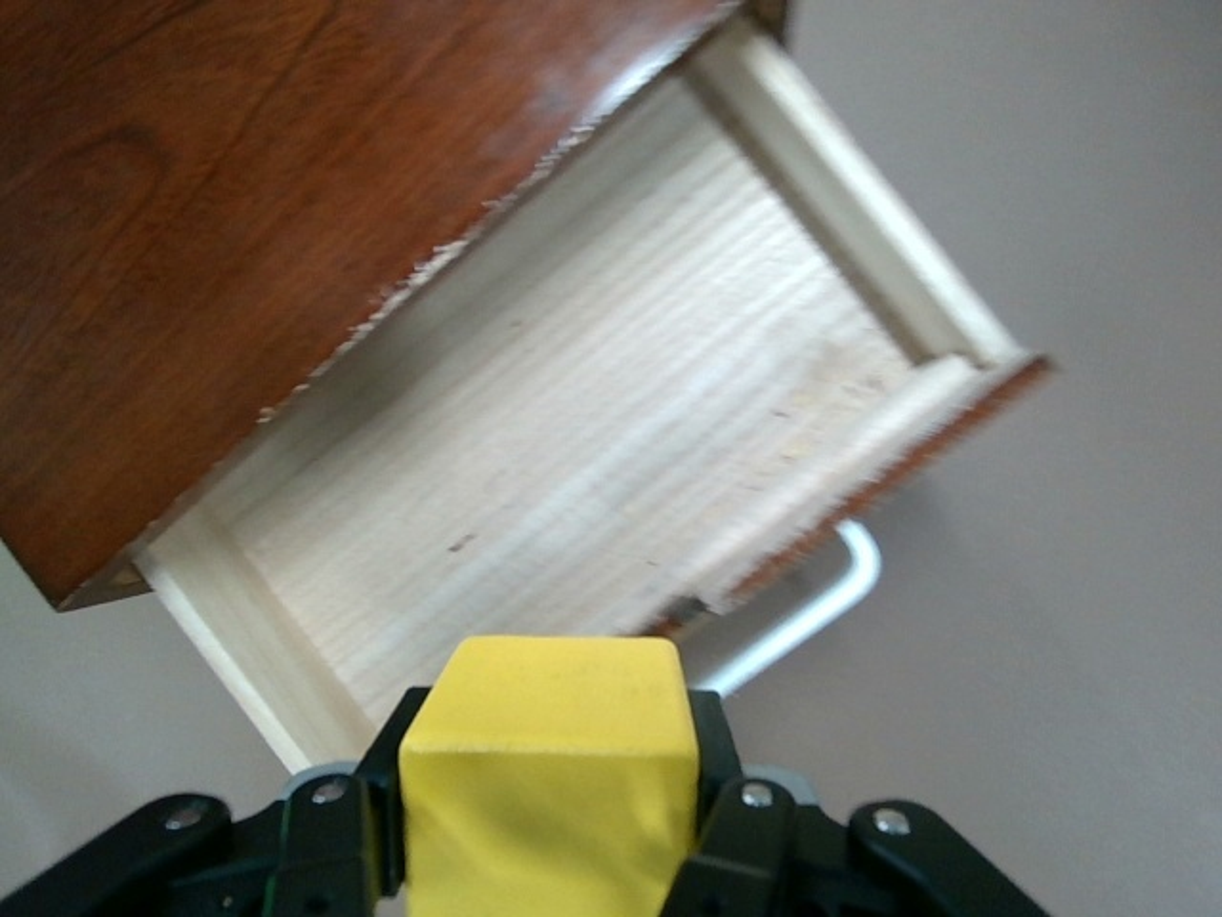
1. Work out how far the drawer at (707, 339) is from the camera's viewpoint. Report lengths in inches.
12.6 in
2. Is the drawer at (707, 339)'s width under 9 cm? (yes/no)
no
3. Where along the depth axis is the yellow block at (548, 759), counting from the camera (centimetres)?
11.3 cm
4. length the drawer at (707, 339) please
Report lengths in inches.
12.7 in
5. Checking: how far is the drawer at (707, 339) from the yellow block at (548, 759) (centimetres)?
23.5 cm
